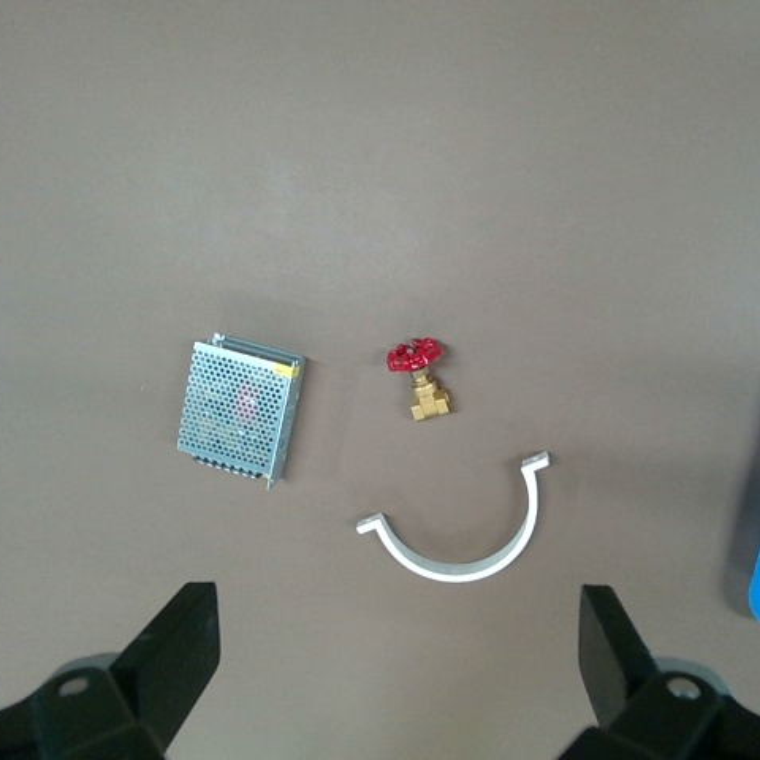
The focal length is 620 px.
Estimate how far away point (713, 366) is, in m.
0.560
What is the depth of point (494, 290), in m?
0.574
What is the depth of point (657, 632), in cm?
60.4
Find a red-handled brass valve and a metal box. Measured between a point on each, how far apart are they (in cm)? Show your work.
Red-handled brass valve: pixel (429, 399), depth ≈ 57.2 cm
Metal box: pixel (244, 387), depth ≈ 58.0 cm
Difference in the image plane ≈ 17.6 cm
Depth difference = 58.0 - 57.2 = 0.8 cm
Straight-line distance = sqrt(difference in the image plane^2 + depth difference^2) = sqrt(17.6^2 + 0.8^2) = 17.6 cm
